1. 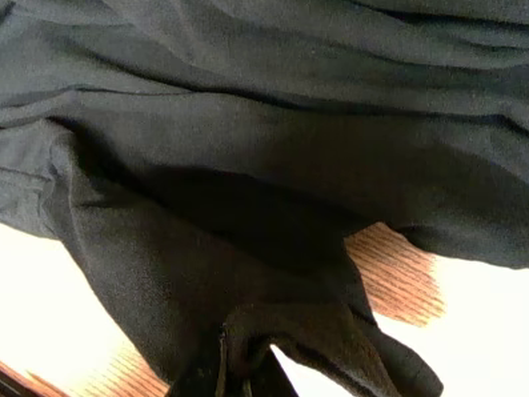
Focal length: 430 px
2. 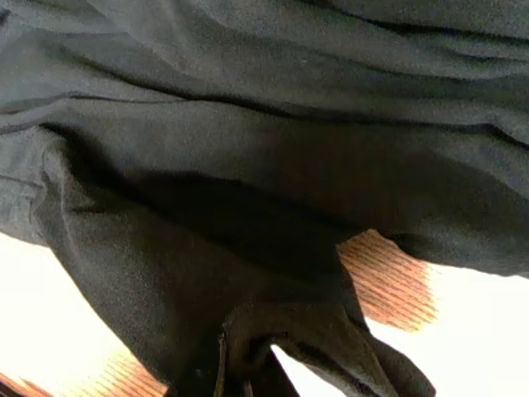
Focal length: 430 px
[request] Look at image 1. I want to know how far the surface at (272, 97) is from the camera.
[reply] 17.2 cm
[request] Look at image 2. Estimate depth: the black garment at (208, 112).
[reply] 17.5 cm
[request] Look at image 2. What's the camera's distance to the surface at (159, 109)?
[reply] 18.2 cm
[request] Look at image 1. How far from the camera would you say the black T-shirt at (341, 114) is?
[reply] 16.8 cm
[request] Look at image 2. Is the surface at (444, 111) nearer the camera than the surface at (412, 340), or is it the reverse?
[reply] the surface at (444, 111)
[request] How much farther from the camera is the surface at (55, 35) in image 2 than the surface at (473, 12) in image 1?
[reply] 5.3 cm
